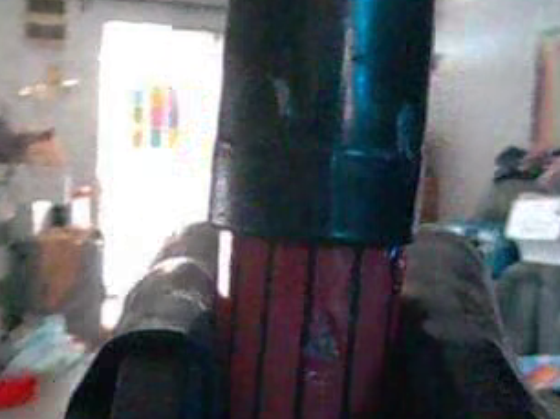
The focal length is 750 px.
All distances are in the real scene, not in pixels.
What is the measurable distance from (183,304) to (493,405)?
3.1cm

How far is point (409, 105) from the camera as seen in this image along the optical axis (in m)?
0.07

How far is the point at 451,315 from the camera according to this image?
81mm

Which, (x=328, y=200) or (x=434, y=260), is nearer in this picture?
(x=328, y=200)

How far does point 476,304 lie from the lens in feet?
0.28

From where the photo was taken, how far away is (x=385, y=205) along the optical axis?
72mm

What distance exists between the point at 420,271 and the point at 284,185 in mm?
27

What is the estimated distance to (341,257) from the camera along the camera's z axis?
2.88 inches

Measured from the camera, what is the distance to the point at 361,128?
71mm

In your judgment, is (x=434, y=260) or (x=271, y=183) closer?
(x=271, y=183)

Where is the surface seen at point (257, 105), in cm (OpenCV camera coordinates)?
(-0.2, -1.0, 7.3)

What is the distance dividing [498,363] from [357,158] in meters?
0.02

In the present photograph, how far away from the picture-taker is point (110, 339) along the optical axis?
0.238 ft

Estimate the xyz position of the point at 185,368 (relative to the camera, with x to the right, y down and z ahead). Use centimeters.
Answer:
(-0.9, 1.5, 6.9)

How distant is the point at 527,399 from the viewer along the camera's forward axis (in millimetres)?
70

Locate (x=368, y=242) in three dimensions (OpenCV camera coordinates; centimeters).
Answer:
(0.8, 0.3, 7.2)

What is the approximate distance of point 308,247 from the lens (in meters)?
0.07

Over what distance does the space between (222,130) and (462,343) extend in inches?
1.28

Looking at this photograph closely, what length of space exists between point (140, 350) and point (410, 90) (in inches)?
1.41
